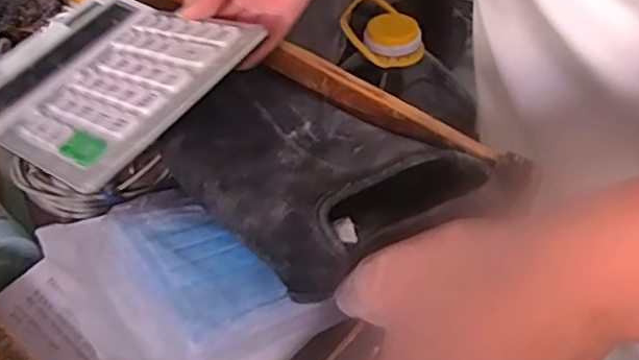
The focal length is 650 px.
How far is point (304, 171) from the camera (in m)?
0.353
